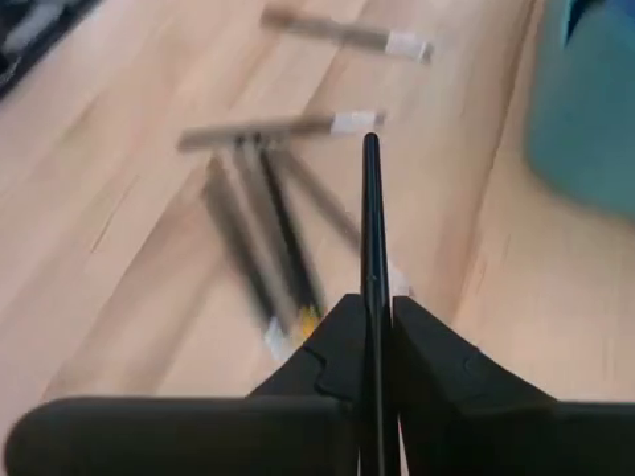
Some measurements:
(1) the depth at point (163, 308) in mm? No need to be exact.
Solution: 242 mm
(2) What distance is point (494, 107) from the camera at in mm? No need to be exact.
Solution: 314 mm
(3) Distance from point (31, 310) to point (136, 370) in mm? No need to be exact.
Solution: 71 mm
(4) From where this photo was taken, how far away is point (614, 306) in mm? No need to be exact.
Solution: 244 mm
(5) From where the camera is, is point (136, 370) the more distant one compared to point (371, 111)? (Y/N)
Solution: N
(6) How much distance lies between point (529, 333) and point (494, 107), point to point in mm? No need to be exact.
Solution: 171 mm
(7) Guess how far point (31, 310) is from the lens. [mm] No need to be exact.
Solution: 241 mm
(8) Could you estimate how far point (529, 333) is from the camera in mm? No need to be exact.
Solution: 237 mm
